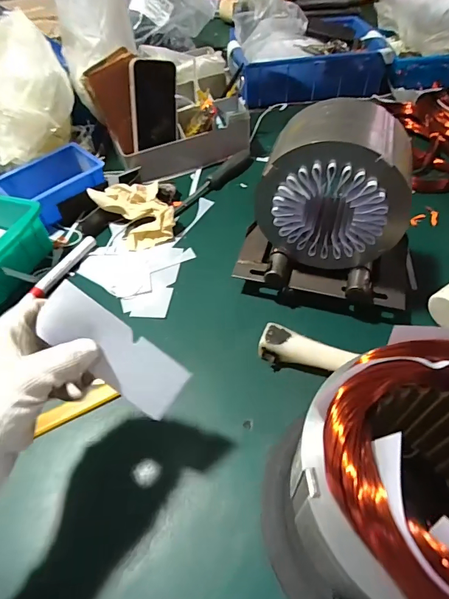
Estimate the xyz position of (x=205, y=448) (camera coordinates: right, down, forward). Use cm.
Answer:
(-1.8, 14.1, 36.9)

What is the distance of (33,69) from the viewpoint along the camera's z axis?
56.9 centimetres

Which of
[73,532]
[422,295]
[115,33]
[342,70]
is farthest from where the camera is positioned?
[342,70]

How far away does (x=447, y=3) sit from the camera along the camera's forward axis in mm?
722

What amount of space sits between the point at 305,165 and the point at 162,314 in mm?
236

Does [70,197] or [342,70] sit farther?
[342,70]

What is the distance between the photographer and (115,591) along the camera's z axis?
1.002ft

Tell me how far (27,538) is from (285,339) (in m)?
0.292

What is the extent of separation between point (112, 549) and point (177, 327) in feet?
0.748

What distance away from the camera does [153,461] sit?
0.367 m

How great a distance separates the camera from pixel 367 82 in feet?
2.572

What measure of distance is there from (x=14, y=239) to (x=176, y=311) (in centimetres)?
22.0

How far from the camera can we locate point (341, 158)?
353 mm

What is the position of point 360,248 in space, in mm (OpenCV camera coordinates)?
(144, -54, 410)

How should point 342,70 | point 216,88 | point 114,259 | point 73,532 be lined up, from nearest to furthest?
point 73,532, point 114,259, point 216,88, point 342,70

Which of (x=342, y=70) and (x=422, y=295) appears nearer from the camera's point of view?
(x=422, y=295)

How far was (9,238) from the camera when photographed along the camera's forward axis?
18.76 inches

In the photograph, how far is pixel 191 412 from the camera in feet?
1.291

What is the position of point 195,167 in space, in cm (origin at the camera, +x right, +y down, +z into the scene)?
(-4.9, -22.5, 65.9)

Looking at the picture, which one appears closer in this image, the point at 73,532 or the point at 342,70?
the point at 73,532

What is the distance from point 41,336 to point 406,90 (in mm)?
790

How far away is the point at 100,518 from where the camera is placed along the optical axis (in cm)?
33.5

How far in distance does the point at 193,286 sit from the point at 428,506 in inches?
13.11
